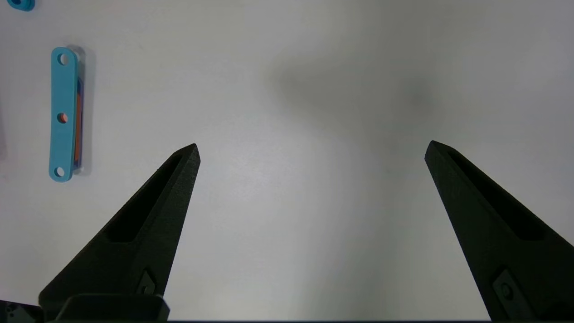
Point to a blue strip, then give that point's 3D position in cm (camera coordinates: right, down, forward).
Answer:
(64,114), at (-20.0, -4.2, 26.5)

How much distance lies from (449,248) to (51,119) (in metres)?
0.386

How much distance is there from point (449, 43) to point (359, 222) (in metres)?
0.174

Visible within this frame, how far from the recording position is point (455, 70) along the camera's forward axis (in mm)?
249

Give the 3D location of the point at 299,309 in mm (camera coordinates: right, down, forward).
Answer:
(13, 153, 302)

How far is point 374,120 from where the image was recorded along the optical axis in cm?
26.0

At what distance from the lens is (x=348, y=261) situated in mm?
288

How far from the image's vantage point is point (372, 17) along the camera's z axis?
24.4 centimetres

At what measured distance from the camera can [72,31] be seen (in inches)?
10.13

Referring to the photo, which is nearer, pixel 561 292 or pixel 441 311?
pixel 561 292

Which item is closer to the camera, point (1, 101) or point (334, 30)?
point (334, 30)

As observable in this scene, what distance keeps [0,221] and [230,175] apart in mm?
242

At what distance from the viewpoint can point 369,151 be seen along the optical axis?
26.6 centimetres

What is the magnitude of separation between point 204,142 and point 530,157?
0.294 meters

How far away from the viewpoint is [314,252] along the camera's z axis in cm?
28.8

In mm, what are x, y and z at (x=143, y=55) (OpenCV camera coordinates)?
(-125, -92, 259)

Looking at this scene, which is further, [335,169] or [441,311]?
[441,311]

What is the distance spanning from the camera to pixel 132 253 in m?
0.073
